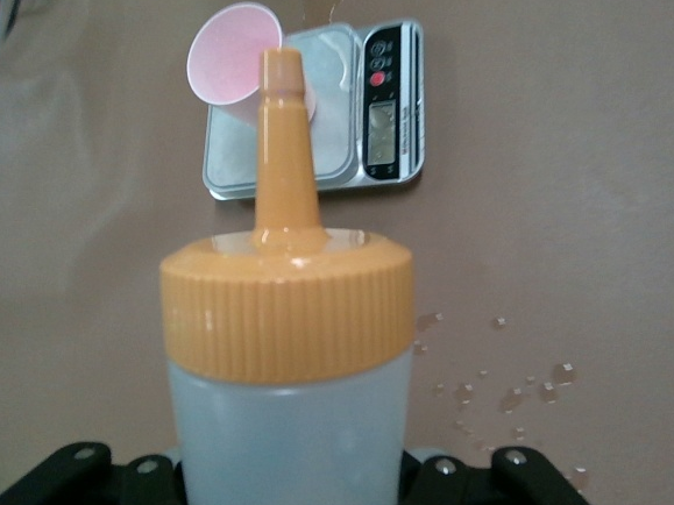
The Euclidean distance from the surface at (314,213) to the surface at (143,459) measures 8 cm.
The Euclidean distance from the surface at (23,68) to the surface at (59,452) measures 69 cm.
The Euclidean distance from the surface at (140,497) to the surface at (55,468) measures 2 cm.
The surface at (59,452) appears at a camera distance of 10 cm.
